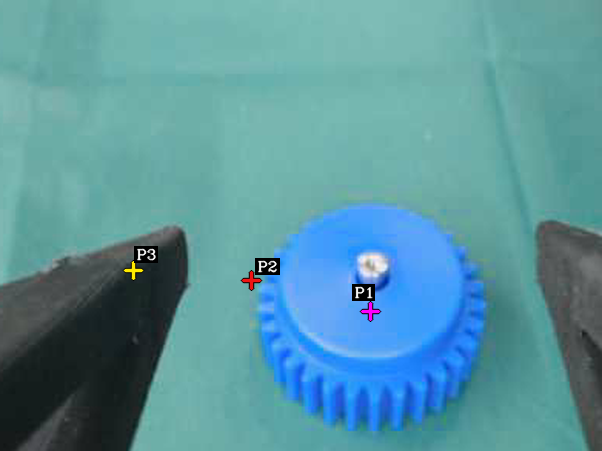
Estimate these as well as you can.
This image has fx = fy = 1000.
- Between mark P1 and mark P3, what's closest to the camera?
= mark P3
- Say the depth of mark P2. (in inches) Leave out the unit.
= 16.8
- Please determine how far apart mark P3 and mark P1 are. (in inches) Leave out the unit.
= 9.8
